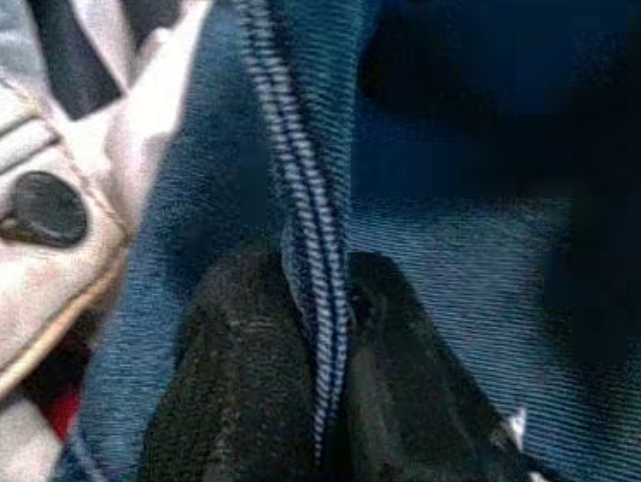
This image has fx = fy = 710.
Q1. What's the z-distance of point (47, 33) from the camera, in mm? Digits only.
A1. 165

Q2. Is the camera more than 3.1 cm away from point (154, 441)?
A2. yes

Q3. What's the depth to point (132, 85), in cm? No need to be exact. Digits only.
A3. 17

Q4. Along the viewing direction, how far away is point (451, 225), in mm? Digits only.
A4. 124

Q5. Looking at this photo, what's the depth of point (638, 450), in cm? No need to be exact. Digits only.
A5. 10

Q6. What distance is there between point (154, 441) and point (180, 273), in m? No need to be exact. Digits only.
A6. 0.07

